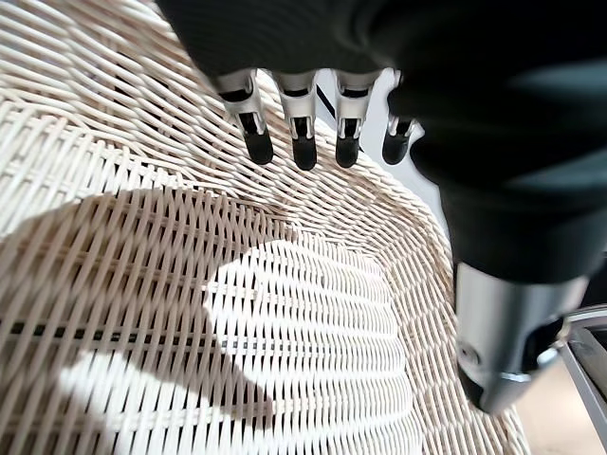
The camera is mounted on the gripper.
- Is pixel (210, 165) farther from the camera than pixel (348, 45), or is it the other way around?
A: pixel (348, 45) B: pixel (210, 165)
- B
- What's the depth of pixel (260, 71) in this frame?
A: 260 mm B: 79 mm C: 143 mm
- C
- Estimate the distance from the camera to pixel (462, 419).
A: 205 mm B: 111 mm C: 379 mm
- A
- Which is nearer to us in this shot, pixel (396, 232) or pixel (283, 118)?
A: pixel (283, 118) B: pixel (396, 232)
- A
- Depth to pixel (14, 191), please.
A: 68 mm B: 41 mm C: 112 mm
- C
- distance from pixel (14, 191) to pixel (348, 45)?
A: 132 mm B: 71 mm
- A
